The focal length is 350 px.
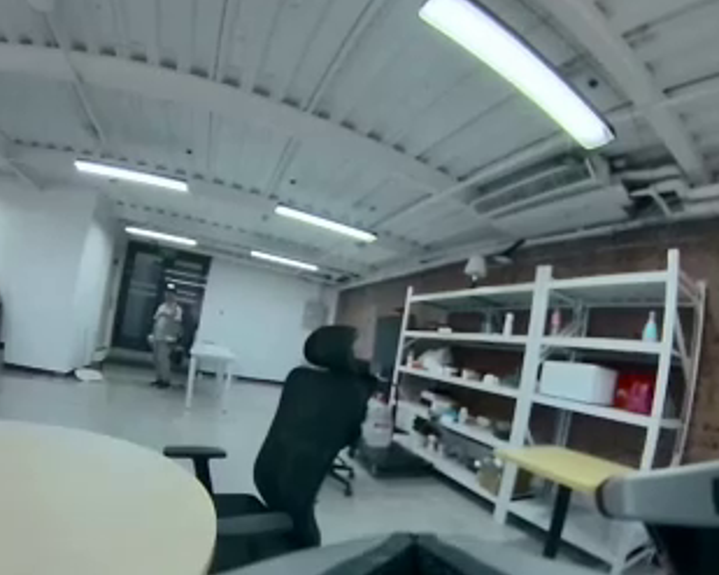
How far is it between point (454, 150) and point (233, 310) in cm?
419.7

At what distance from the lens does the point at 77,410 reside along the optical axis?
2.81 m

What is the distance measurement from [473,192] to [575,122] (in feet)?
5.20

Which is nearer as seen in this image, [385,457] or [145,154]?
[385,457]

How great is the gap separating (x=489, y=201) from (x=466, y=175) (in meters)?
0.31

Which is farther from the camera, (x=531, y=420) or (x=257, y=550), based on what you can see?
(x=531, y=420)

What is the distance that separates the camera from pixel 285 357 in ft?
18.40

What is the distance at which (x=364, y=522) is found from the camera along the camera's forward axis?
1.78 metres

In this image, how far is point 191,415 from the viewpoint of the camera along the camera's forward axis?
354.7cm

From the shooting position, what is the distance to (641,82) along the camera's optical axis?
1353mm

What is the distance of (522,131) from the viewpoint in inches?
88.23

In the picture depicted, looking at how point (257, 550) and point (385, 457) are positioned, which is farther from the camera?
point (385, 457)

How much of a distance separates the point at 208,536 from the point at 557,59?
7.720ft

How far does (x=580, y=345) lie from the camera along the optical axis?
1.87m

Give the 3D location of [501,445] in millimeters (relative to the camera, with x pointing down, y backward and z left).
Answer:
(1098, -2146, -1003)

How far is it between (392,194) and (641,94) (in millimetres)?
2525

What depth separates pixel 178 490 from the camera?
605 mm

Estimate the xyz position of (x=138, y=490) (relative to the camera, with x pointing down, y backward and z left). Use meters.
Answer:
(0.376, -0.565, 0.455)

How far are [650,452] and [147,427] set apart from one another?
12.668ft

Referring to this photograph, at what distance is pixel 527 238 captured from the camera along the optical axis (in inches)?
124.51

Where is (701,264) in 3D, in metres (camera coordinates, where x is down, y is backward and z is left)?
(-0.283, -1.717, -2.226)

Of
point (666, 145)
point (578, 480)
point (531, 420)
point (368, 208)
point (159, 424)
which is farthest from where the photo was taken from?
point (368, 208)

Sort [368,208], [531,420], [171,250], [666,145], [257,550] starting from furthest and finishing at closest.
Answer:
[171,250] → [368,208] → [531,420] → [666,145] → [257,550]
